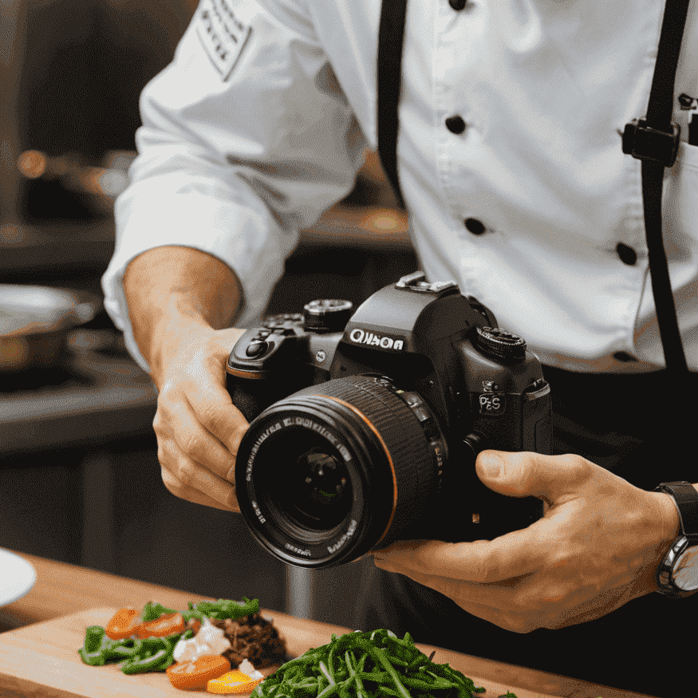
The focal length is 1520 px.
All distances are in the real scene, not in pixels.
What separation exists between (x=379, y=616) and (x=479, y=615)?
466 mm

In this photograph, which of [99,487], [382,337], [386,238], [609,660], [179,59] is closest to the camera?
[382,337]

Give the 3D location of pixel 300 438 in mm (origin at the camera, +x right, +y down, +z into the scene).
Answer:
(-37, 67, 1140)

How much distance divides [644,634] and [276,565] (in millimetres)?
1816

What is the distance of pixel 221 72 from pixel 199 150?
95mm

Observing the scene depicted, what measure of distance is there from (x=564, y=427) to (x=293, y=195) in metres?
0.45

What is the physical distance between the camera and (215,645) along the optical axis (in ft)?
4.12

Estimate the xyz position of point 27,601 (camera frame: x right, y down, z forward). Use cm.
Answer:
(-32, 25, 150)

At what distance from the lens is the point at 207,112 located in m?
1.75

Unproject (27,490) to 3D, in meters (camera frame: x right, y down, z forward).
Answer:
(-0.60, 0.26, 2.81)

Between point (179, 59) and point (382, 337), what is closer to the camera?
point (382, 337)

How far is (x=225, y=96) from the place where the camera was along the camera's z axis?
5.66 ft

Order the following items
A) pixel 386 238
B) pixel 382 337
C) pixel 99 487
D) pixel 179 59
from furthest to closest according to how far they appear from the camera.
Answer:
1. pixel 386 238
2. pixel 99 487
3. pixel 179 59
4. pixel 382 337

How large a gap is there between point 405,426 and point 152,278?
1.93ft

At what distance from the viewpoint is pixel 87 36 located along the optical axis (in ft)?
13.0

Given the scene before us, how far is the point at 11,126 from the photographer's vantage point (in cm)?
371

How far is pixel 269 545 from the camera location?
1184 millimetres

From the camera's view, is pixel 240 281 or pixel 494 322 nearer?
pixel 494 322

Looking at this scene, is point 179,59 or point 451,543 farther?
point 179,59

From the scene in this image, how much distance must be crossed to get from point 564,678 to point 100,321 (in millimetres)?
2467

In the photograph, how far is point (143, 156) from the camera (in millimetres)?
1810

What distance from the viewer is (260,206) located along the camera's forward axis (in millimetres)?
1747

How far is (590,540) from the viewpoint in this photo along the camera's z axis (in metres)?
1.13
